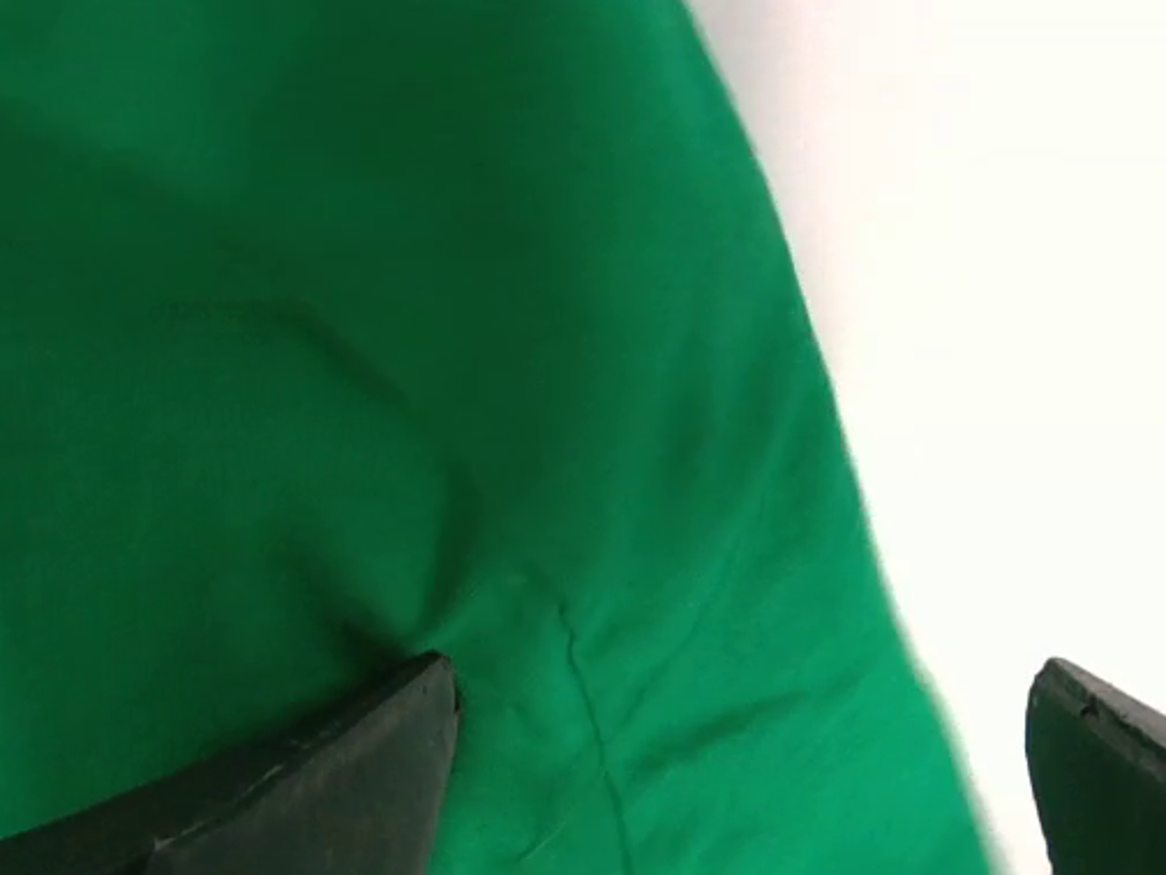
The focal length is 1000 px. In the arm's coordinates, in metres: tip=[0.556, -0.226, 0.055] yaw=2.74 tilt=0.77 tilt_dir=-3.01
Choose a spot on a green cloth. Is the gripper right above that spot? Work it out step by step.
Green cloth: pixel (280, 375)
Going straight down, the gripper lands at: (636, 617)
Error right in the image: about -0.045 m
Error up in the image: about 0.050 m
Image right, in the arm's axes = (cos(yaw), sin(yaw)) = (cos(2.74), sin(2.74)) = (-0.920, 0.391)
Image up, in the arm's axes = (-sin(yaw), cos(yaw)) = (-0.391, -0.920)
Move = error right * image right + error up * image up = -0.045 * (-0.920, 0.391) + 0.050 * (-0.391, -0.920) = (0.022, -0.064) m
Target = tip + move = (0.556, -0.226) + (0.022, -0.064) = (0.578, -0.290) m
Distance to move = sqrt(0.022^2 + (-0.064)^2) = 0.068 m
Lined up (within 0.02 m)? 0.068 >= 0.02, so no
